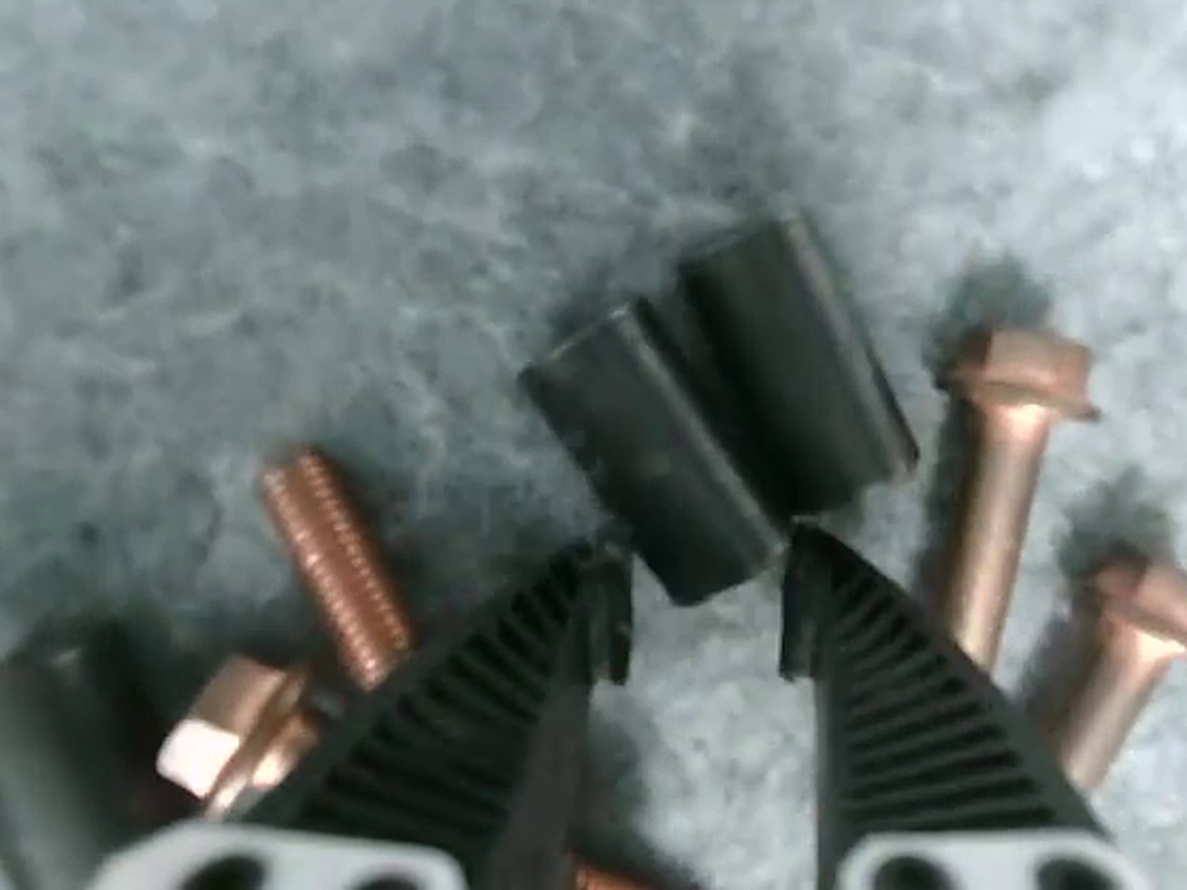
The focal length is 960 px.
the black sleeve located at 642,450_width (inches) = 0.6
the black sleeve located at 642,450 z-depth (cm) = 10.3
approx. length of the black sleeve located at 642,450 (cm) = 3.3
